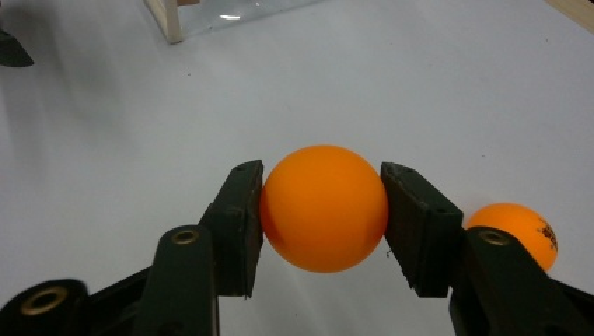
The span of the small orange ping-pong ball @ (322, 199) from edge to edge is 3.5 cm.
The distance between the lens and the small orange ping-pong ball @ (322, 199) is 7.9 cm.
